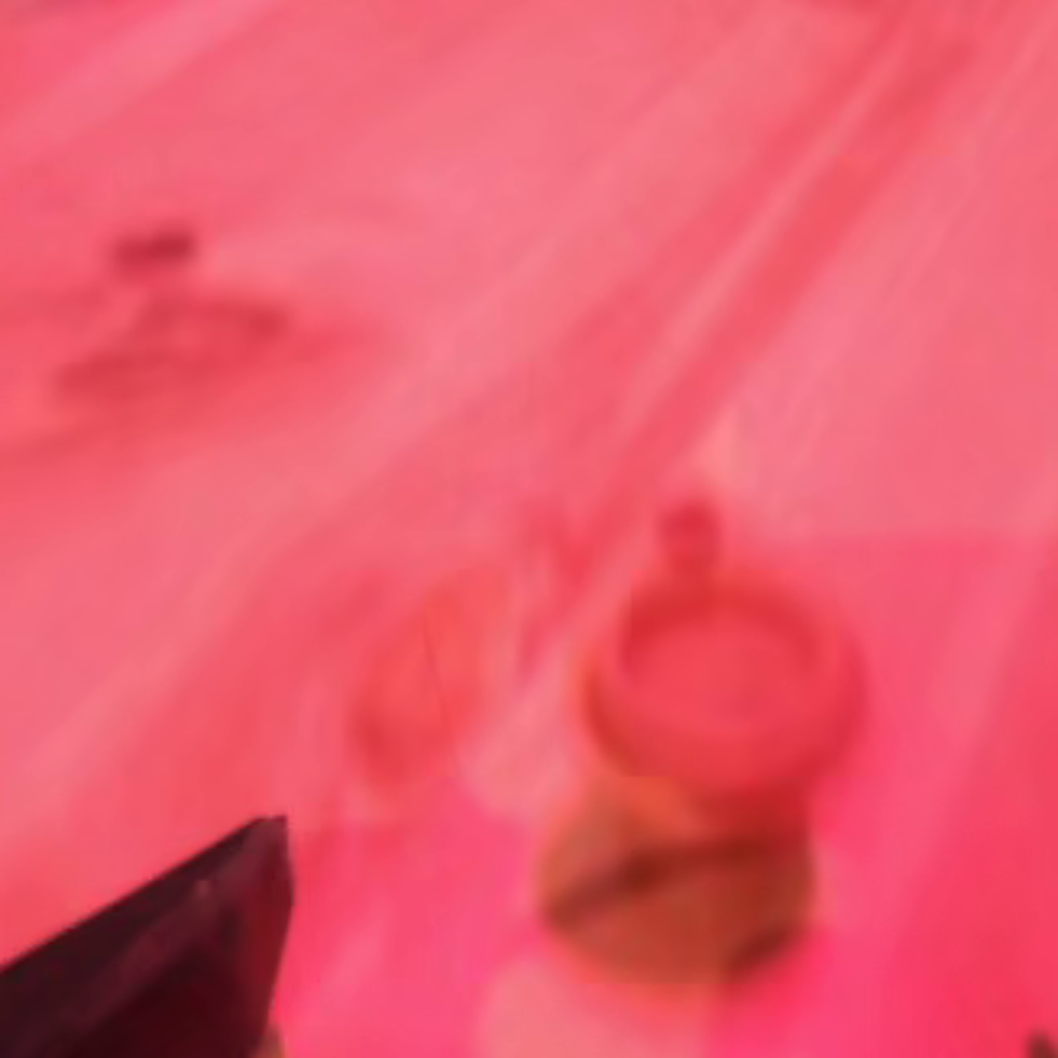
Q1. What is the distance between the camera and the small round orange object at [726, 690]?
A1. 14.2 cm

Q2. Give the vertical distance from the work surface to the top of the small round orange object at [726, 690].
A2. 3.1 cm

